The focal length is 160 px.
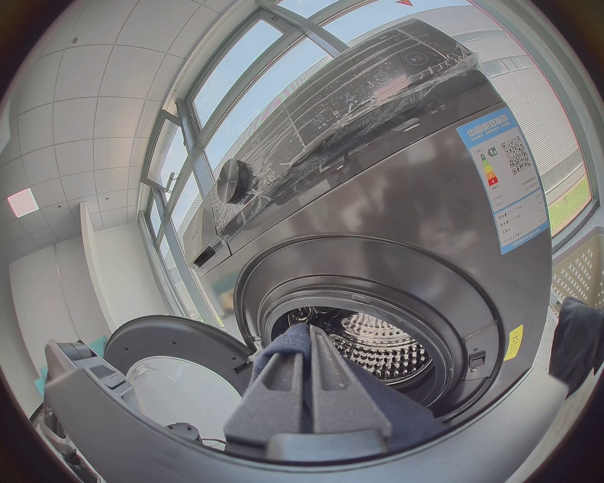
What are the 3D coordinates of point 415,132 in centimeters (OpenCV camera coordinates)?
(8.9, -8.5, 9.7)

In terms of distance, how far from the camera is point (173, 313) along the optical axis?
99.05 inches

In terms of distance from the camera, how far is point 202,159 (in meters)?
1.43

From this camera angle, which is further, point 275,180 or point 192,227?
point 192,227

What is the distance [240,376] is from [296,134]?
1.411 feet

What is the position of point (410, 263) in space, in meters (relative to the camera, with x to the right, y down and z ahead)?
(0.099, 0.020, 0.133)

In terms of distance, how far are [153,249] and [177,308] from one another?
128.7cm

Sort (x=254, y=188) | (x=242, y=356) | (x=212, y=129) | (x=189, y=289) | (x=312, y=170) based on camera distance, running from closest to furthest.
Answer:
1. (x=312, y=170)
2. (x=254, y=188)
3. (x=242, y=356)
4. (x=212, y=129)
5. (x=189, y=289)

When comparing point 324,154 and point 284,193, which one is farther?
point 284,193

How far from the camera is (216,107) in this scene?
1.18m

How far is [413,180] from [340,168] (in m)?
0.06

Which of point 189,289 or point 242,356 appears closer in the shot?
point 242,356

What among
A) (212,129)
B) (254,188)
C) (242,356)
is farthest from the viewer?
(212,129)

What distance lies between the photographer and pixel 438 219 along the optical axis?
0.11 meters

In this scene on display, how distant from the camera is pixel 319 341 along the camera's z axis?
7.2 cm

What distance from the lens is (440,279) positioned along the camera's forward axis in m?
0.12

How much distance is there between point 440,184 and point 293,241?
153mm

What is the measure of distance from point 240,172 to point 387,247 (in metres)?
0.18

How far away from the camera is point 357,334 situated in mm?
526

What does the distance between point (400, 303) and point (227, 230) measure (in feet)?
0.80

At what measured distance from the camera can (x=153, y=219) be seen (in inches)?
100.61

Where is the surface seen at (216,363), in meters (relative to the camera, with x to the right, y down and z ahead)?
(-0.174, 0.249, 0.262)

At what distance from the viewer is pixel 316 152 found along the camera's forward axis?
0.14m
